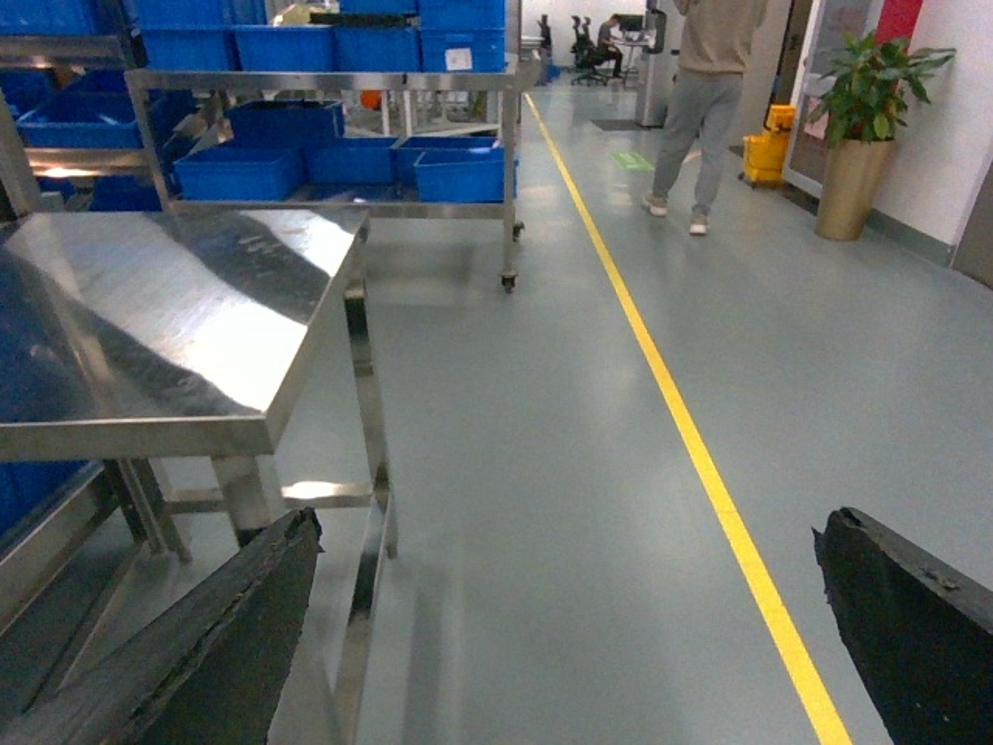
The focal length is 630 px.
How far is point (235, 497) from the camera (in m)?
0.542
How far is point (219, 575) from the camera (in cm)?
8.0
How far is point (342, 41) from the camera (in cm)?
245.5
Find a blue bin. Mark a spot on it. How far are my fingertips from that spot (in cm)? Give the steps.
Where the fingertips would meet: pixel (562, 528), depth ≈ 10.1 cm
Blue bin: pixel (363, 50), depth ≈ 247.1 cm
Ahead = object depth − fingertip depth = 247.1 − 10.1 = 237.0 cm
Right of the fingertips ≈ -57.8 cm
Down from the fingertips ≈ -136.7 cm
Straight-line distance = √(ahead² + right² + down²) = √(237.0² + (-57.8)² + (-136.7)²) = 279.6 cm
